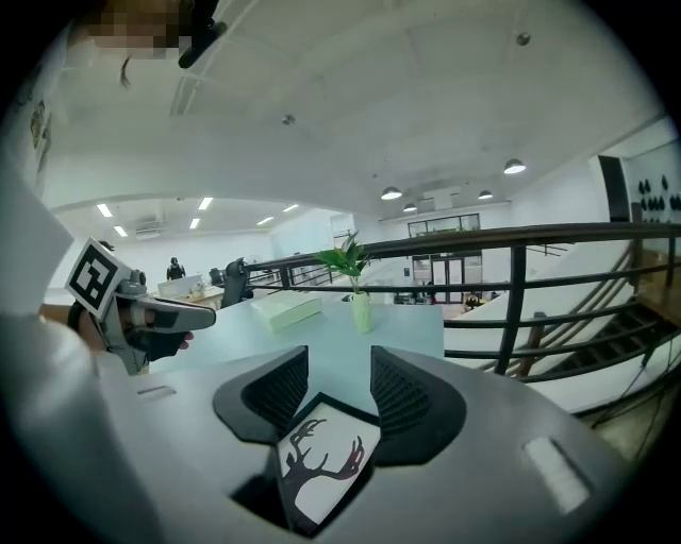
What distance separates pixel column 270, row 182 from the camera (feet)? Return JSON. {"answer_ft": 8.3}
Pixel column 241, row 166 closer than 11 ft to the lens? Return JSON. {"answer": true}
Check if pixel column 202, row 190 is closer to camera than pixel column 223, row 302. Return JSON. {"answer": false}
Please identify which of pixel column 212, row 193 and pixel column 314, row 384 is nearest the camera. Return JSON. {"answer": "pixel column 314, row 384"}
